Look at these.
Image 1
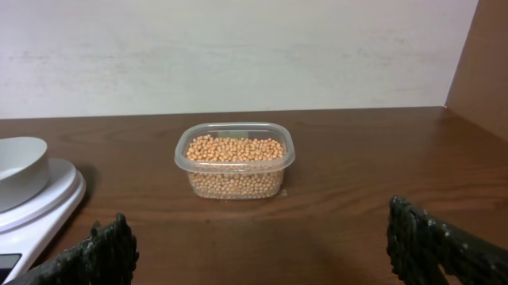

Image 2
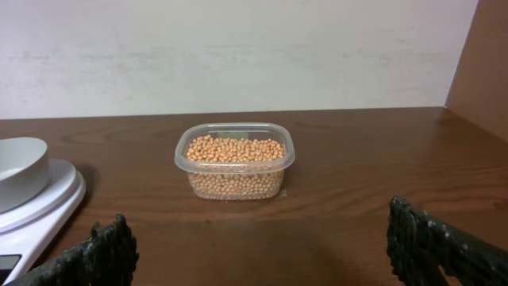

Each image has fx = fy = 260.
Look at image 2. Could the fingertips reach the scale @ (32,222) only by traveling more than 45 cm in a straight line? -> No
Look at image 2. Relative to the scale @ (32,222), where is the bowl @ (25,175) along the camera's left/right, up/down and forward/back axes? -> Left 0.2 cm, up 5.5 cm, back 0.7 cm
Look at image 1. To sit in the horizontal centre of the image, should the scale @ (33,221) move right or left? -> Right
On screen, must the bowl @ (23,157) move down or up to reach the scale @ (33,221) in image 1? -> Down
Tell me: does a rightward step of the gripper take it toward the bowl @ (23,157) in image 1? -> No
